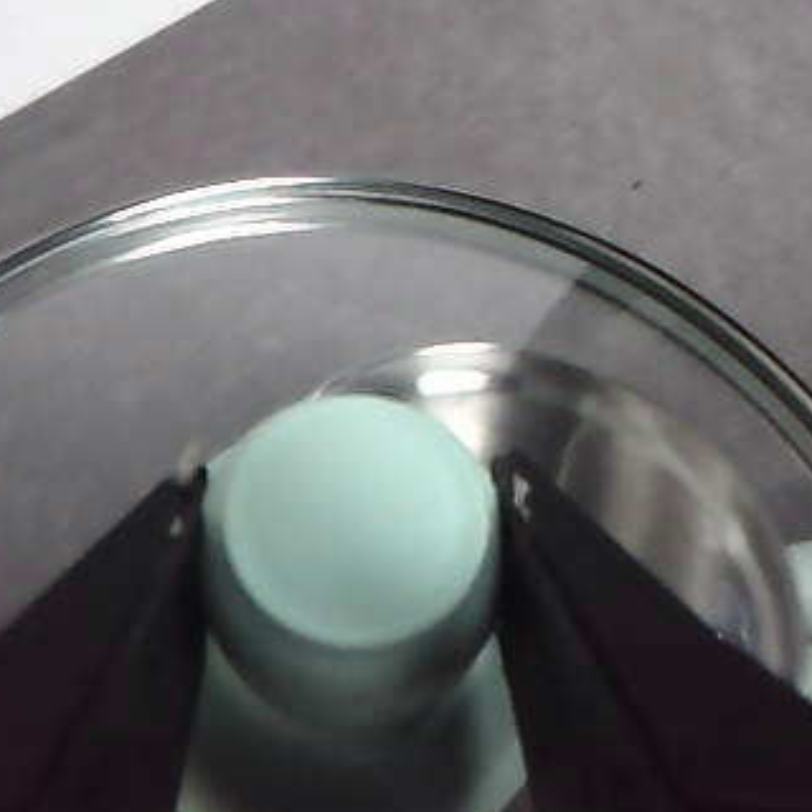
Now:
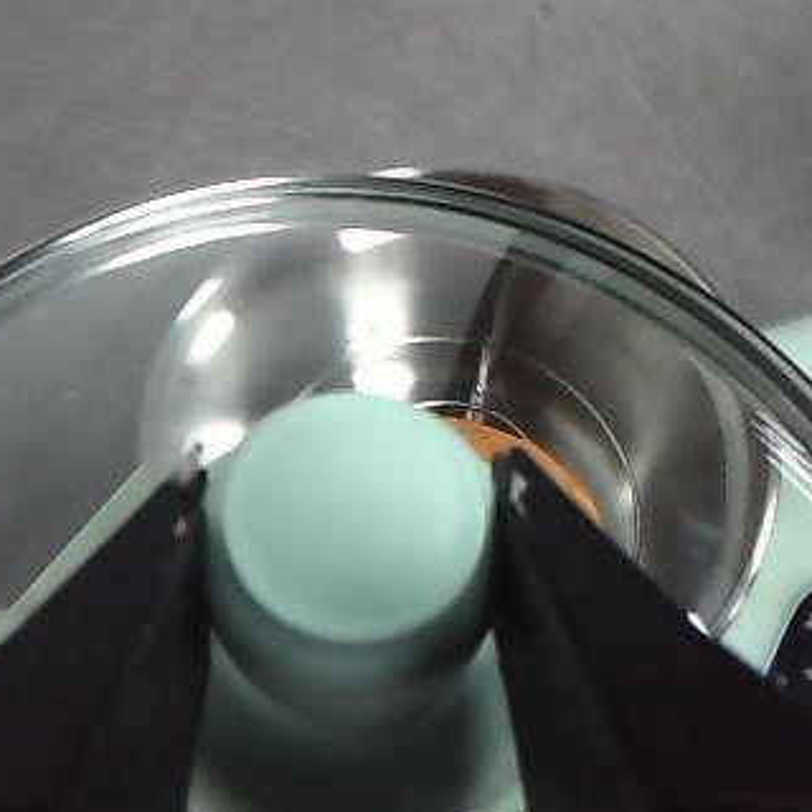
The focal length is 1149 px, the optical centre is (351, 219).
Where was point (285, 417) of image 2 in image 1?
moved
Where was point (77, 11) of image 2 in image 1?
[196, 137]
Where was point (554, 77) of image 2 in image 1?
[637, 251]
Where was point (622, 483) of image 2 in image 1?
hidden
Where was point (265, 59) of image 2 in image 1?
hidden
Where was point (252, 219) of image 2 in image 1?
moved
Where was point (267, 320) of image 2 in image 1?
hidden
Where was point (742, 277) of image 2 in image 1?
hidden
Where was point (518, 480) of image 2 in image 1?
on the gripper
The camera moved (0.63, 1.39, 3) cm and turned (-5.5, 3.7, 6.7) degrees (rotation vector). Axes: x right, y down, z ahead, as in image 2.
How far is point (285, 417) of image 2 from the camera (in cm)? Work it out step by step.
In image 1: it moved, so can't triangulate
Estimated depth ≈ 11.4 cm
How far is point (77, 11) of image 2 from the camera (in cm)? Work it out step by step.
In image 1: (196, 137)
Lens distortion: small
Corrected for the turn = (196, 137) rotated by (5.5, -3.7, -6.7) degrees = (102, 47)
Disparity in y = 47 - 11 = 36 px
Pixels from centre = 47 - 219 = -172 px
Depth = (focal length * move down - pixels from centre * move ahead) / disparity = (1149 * 1.39 - (-172) * 3) / 36 = (1597.11 - (-516)) / 36 = 2113.11 / 36 = 58.7 cm
